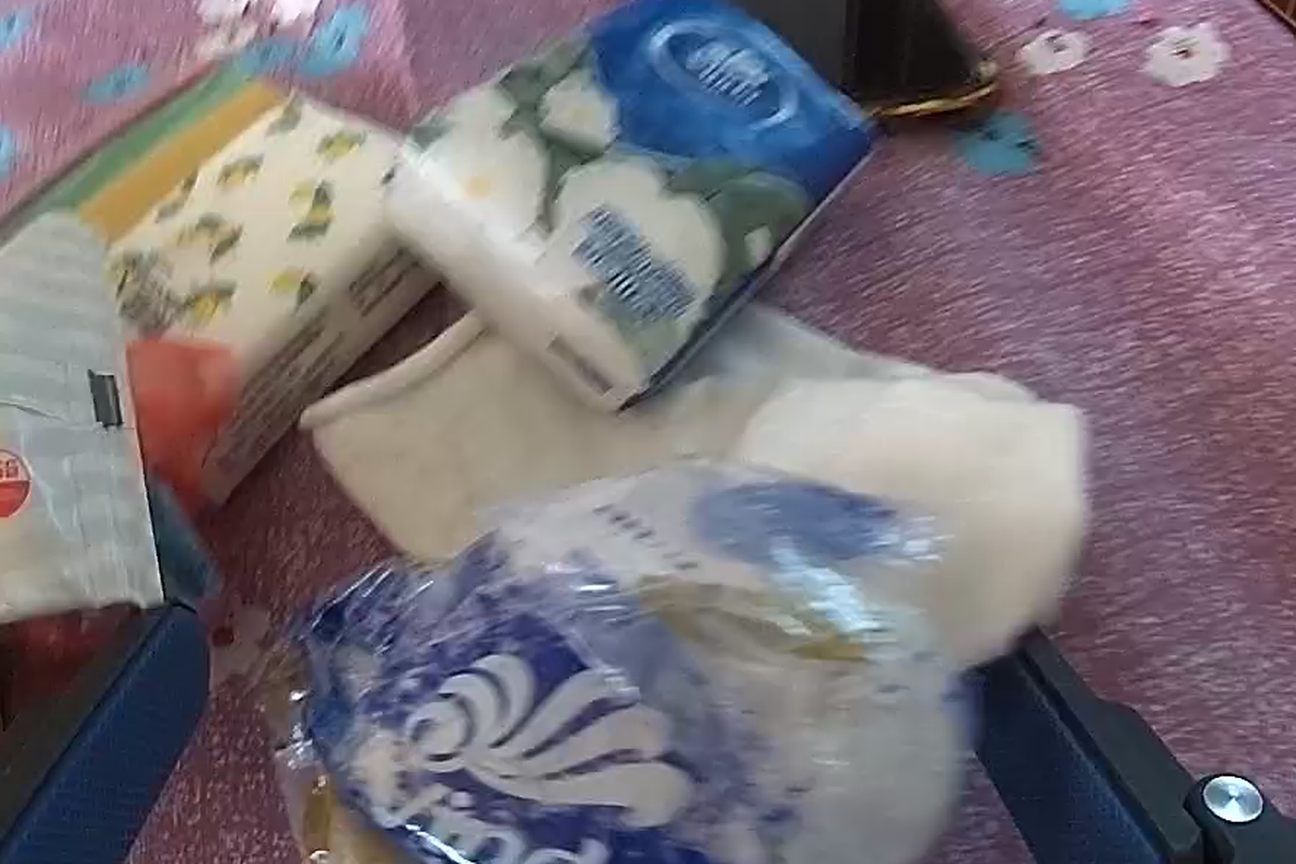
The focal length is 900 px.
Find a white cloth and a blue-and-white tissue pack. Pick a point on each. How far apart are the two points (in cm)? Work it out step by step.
White cloth: at (459, 432), depth ≈ 13.5 cm
Blue-and-white tissue pack: at (604, 196), depth ≈ 13.1 cm
Difference in the image plane ≈ 4.2 cm
Depth difference = 13.5 - 13.1 = 0.4 cm
Distance = √(difference in the image plane² + depth difference²) = √(4.2² + 0.4²) = 4.2 cm
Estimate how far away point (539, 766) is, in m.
0.08
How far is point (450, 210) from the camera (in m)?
0.13
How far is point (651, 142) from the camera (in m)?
0.14
